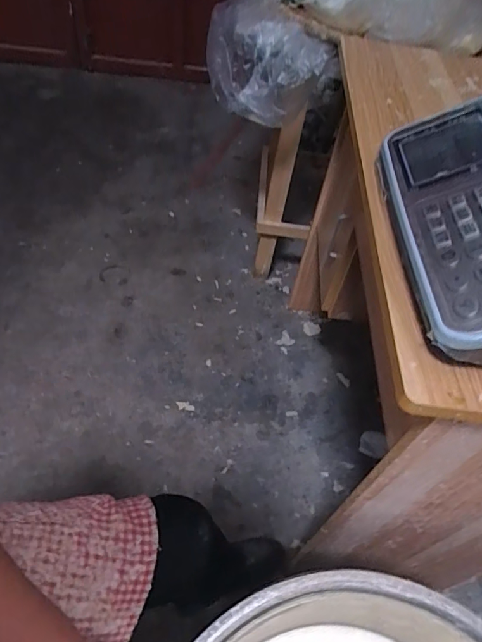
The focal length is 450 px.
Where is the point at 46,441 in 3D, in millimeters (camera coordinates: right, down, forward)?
(-455, 284, 1031)

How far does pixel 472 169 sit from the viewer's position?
444 mm

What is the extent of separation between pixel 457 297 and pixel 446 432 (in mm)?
130

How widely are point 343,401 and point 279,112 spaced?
2.327 feet

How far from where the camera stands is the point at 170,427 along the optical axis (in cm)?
109.2

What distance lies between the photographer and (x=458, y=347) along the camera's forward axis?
34.6 cm

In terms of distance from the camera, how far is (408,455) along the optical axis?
1.466 ft

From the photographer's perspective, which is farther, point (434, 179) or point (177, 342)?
point (177, 342)

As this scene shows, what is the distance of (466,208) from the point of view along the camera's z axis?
0.416 m

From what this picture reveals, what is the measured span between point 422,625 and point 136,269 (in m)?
1.161

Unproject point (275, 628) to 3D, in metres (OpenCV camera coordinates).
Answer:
(0.047, 0.426, 0.599)

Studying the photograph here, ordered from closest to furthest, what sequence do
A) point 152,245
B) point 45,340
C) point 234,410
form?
point 234,410 → point 45,340 → point 152,245

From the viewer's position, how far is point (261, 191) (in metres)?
1.262

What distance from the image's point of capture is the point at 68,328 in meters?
1.267

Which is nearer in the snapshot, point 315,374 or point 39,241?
point 315,374

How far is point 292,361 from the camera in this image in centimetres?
123.7

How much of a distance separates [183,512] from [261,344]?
749 millimetres

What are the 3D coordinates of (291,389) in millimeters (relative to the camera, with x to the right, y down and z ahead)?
(133, 185, 1184)

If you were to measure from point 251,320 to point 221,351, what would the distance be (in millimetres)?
134

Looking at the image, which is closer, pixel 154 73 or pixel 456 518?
pixel 456 518

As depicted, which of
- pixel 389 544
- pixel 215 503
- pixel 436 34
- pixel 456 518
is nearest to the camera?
pixel 456 518

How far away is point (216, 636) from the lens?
0.509 metres

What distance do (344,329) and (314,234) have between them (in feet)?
0.993
